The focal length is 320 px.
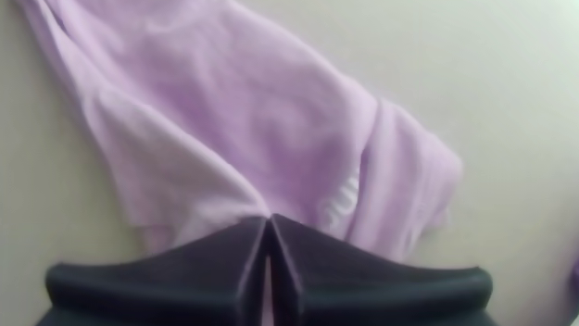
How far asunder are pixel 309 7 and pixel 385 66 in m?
0.06

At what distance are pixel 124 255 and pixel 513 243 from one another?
256 mm

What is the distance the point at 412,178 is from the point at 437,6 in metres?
0.12

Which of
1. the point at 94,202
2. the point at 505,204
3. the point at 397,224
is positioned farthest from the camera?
the point at 94,202

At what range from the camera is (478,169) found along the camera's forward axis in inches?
6.71

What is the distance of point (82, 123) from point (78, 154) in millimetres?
23

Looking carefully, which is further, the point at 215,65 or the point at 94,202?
the point at 94,202

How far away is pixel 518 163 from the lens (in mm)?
168

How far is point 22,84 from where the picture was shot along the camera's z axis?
20.8 cm

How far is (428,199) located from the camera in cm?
15.1

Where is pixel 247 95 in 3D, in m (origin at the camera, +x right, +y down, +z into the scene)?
(-0.021, -0.034, 0.159)

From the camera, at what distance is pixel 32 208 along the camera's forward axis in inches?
7.77

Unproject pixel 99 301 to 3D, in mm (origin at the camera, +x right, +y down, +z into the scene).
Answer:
(-26, 20, 36)

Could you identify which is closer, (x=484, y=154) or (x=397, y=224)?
(x=397, y=224)

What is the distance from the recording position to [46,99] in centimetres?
20.3

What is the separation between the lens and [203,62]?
0.16 metres

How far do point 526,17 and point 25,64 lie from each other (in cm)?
43.0

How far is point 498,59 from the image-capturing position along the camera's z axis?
0.567 feet

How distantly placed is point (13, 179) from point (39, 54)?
0.380 feet

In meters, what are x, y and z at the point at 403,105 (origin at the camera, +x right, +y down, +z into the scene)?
(0.067, -0.033, 0.177)

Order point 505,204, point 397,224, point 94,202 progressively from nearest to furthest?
point 397,224 → point 505,204 → point 94,202

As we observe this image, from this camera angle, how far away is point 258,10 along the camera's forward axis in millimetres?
190
